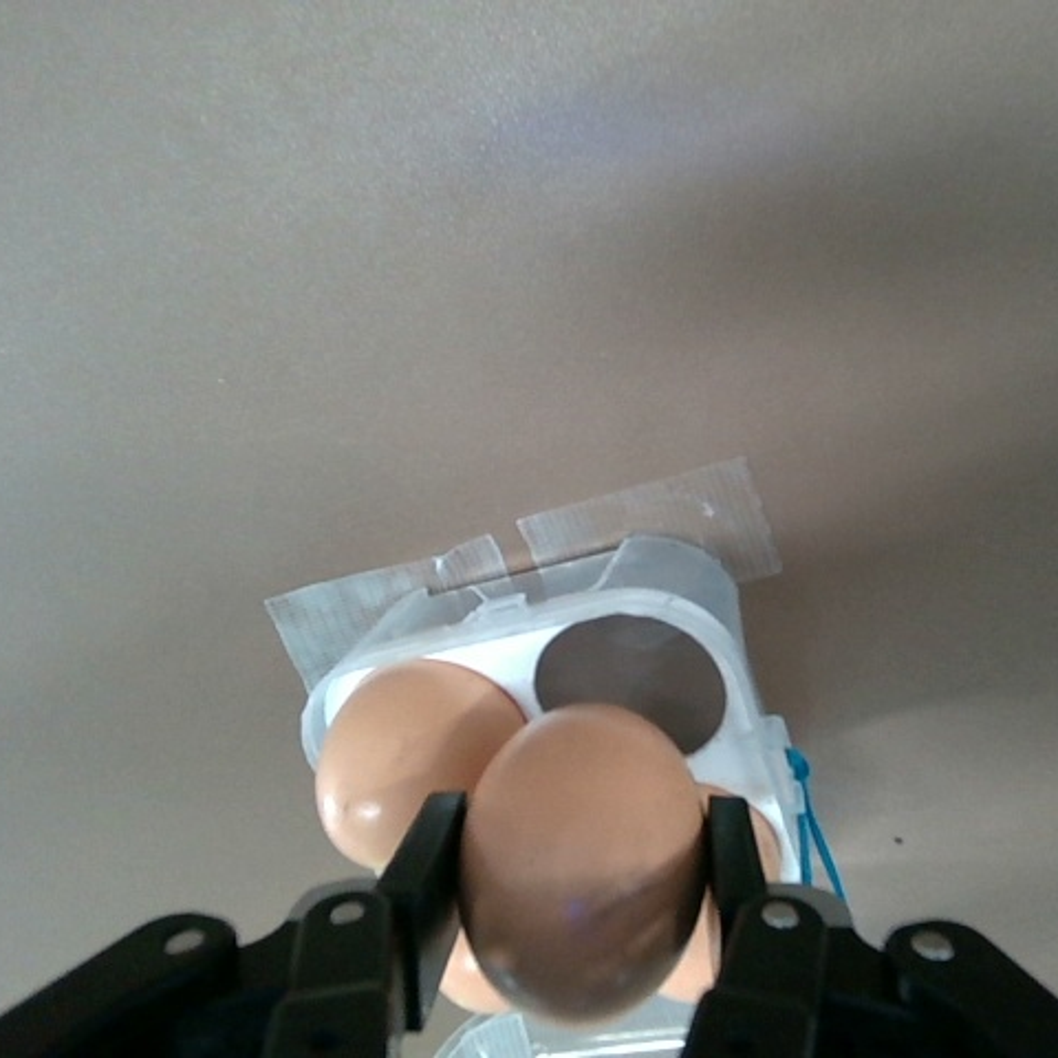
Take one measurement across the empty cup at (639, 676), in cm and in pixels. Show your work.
Physical span ≈ 4.0 cm
Opposite edges: (544, 648), (726, 702)
Apparent span = √((726 - 544)² + (702 - 648)²) = 190 px
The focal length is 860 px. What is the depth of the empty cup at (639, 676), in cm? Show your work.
Depth = focal length · physical span / apparent span = 860 · 4.0 / 190 = 18.1 cm
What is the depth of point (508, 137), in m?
0.171
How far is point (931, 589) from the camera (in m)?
0.200
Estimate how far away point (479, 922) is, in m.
0.133
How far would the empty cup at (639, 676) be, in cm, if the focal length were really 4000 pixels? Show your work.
Depth = focal length · physical span / apparent span = 4000 · 4.0 / 190 = 84.2 cm
